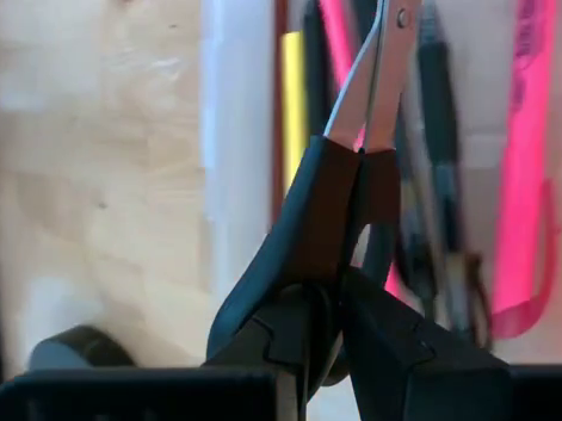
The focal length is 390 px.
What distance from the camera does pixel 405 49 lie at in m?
0.10

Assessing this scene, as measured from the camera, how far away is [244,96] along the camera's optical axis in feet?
0.59

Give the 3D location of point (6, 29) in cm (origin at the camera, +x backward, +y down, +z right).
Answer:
(-31.3, -14.7, -22.2)

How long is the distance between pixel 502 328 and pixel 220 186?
139 millimetres

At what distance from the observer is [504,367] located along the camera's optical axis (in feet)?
0.12

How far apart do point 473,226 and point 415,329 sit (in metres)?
0.08

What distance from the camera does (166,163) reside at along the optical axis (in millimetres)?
229

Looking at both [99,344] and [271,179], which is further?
[99,344]

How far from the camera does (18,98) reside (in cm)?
32.0

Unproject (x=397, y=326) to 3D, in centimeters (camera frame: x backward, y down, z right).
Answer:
(-7.0, 2.1, 2.1)

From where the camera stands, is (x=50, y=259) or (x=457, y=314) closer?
(x=457, y=314)

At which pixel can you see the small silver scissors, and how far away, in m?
(378, 67), 0.101 m

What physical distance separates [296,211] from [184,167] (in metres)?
0.14

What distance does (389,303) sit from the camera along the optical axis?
81mm

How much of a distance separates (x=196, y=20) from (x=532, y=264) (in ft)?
0.61

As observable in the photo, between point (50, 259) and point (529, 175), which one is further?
point (50, 259)

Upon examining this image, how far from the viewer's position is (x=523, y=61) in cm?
12.0

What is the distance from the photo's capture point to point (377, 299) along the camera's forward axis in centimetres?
8.2
